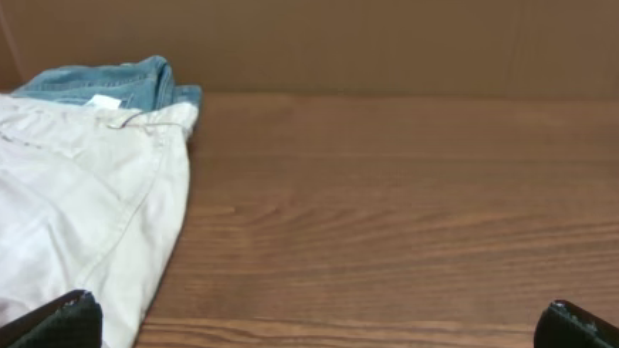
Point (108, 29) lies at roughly 596 millimeters from the camera.
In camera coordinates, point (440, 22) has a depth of 554 millimeters.
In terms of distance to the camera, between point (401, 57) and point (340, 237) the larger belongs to point (401, 57).
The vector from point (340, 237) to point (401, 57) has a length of 305 millimeters.
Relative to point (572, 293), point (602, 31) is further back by 227 millimeters.
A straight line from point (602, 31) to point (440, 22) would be 200 millimeters long.
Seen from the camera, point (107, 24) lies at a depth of 592 millimeters.
